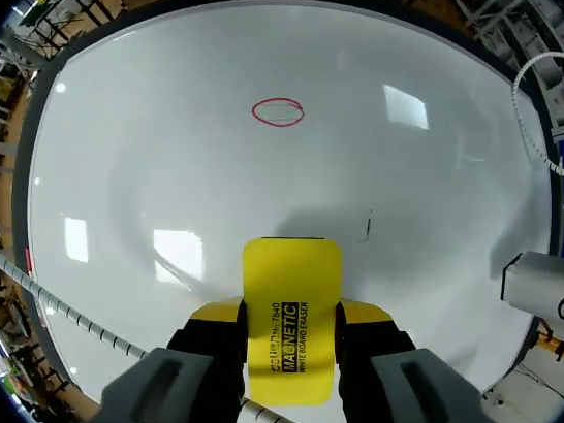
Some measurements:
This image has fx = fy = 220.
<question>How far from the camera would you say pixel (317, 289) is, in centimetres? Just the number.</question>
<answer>9.5</answer>
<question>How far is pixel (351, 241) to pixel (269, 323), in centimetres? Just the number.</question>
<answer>8.9</answer>
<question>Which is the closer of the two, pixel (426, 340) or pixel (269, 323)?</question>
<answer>pixel (269, 323)</answer>
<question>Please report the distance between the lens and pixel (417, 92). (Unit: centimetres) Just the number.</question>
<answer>15.3</answer>
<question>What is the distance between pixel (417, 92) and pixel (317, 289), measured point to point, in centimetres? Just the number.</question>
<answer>19.5</answer>
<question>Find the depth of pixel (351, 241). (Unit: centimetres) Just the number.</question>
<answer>15.3</answer>
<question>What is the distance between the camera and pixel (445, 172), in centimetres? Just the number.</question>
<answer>15.4</answer>
